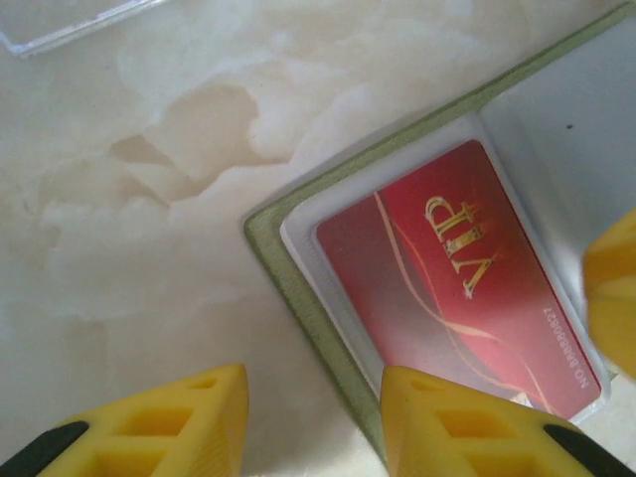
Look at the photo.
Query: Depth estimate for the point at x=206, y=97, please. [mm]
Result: 106
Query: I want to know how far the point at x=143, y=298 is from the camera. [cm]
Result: 10.0
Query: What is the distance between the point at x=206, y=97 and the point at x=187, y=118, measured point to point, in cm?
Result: 0.8
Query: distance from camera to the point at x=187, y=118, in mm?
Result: 104
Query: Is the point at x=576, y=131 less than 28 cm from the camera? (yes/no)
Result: yes
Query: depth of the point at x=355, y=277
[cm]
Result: 10.4
